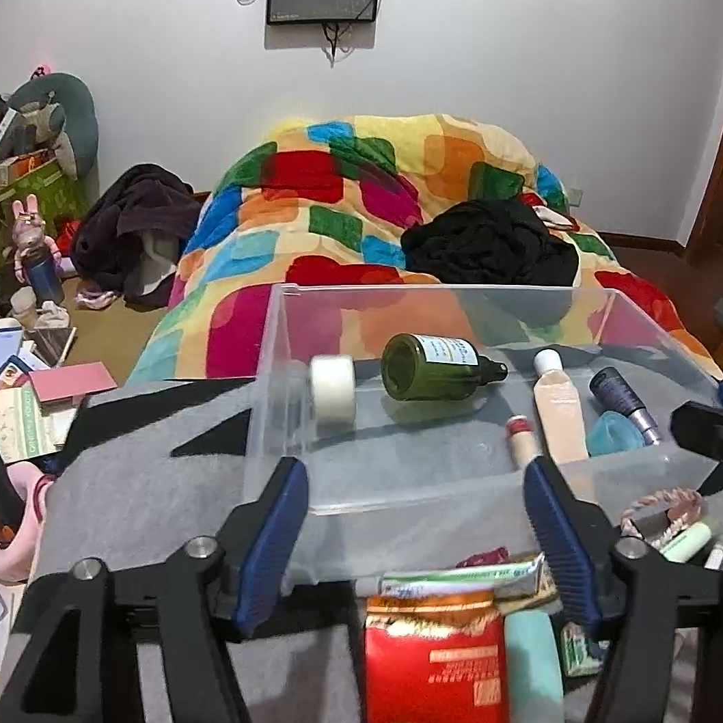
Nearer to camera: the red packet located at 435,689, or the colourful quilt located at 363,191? The red packet
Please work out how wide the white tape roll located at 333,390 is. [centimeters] 2.6 centimeters
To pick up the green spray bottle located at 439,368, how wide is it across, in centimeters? 4.1 centimeters
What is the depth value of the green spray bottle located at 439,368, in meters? 0.250 meters
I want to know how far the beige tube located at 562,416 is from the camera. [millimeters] 267 millimeters
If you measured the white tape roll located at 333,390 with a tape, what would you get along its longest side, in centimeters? 4.4 centimeters
